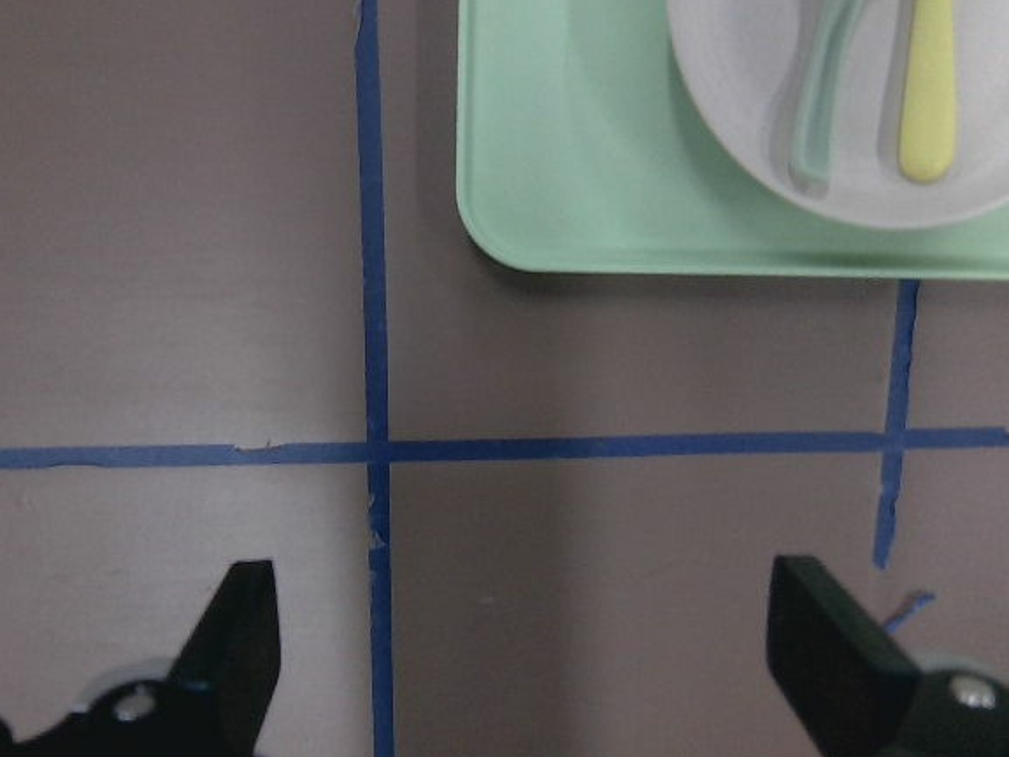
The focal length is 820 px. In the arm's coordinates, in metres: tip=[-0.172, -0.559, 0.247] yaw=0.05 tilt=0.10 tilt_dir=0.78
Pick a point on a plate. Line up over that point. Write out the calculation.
Plate: at (730, 51)
Going straight down, the gripper lands at: (465, 404)
Gap right in the picture ≈ 0.114 m
Gap up in the picture ≈ 0.148 m
Picture right, in the arm's axes = (cos(yaw), sin(yaw)) = (cos(0.05), sin(0.05)) = (0.999, 0.050)
Picture up, in the arm's axes = (-sin(yaw), cos(yaw)) = (-0.050, 0.999)
Move = gap right * picture right + gap up * picture up = 0.114 * (0.999, 0.050) + 0.148 * (-0.050, 0.999) = (0.106, 0.154) m
Goal = tip + move = (-0.172, -0.559) + (0.106, 0.154) = (-0.066, -0.405) m
Distance to move = sqrt(0.106^2 + 0.154^2) = 0.187 m
Lined up before the move (within 0.02 m)? 0.187 >= 0.02, so no
